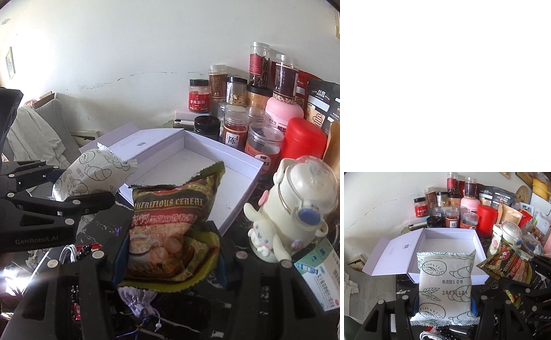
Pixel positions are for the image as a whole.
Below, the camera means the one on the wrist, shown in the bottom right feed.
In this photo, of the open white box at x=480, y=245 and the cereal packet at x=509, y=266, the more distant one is the open white box.
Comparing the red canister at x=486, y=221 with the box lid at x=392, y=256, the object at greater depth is the red canister.
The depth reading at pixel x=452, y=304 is 3.0 inches.
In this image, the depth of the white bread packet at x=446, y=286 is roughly 3.3 inches.
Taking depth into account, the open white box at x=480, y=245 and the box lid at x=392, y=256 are 12.9 inches apart.
